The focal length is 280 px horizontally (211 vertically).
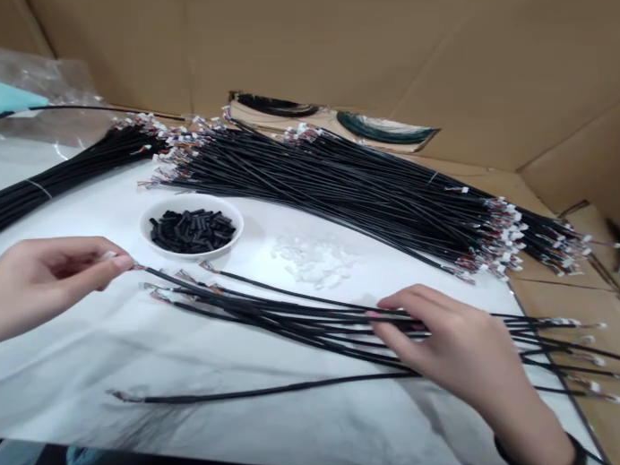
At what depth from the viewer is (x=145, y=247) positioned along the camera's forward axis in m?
0.324

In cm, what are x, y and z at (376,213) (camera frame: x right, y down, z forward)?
(9.7, -3.9, 44.7)

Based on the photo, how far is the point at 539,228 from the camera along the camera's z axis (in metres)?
0.501

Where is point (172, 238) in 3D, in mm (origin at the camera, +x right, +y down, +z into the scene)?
(-167, 10, 324)

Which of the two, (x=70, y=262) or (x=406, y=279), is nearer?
(x=70, y=262)

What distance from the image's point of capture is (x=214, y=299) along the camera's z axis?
0.301 metres

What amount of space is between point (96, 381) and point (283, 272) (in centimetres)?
22.1

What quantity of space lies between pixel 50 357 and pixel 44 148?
358 millimetres

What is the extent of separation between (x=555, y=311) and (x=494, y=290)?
0.081m

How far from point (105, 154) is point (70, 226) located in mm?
151

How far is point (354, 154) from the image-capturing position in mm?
514

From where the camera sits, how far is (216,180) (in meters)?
0.406

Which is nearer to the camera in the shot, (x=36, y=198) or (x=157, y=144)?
(x=36, y=198)

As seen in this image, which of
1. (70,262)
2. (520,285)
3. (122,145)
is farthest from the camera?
(520,285)

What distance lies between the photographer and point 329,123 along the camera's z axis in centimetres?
62.7

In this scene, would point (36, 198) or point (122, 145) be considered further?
point (122, 145)

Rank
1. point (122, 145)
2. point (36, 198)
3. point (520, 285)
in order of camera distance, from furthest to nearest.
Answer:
point (520, 285) > point (122, 145) > point (36, 198)

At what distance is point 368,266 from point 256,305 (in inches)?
6.58

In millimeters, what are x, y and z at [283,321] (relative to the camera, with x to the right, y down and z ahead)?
(-30, 128, 312)

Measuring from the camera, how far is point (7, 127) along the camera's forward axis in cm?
35.9

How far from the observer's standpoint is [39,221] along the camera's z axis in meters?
0.306

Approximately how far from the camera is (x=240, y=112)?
22.06 inches

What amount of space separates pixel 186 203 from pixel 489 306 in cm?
43.9
